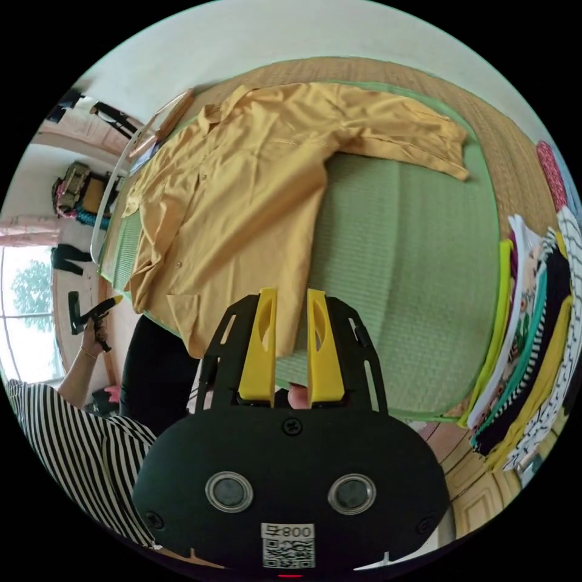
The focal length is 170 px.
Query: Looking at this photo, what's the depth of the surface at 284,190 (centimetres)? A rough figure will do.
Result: 25 centimetres.
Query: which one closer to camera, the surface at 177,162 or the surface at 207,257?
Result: The surface at 207,257.
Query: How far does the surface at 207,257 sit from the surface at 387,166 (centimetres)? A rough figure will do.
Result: 37 centimetres.
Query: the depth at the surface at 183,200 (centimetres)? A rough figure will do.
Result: 34 centimetres.
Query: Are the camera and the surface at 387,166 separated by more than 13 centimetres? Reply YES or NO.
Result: YES.
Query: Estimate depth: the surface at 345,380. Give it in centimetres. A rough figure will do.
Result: 6 centimetres.
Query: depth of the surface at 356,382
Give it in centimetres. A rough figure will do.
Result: 6 centimetres.
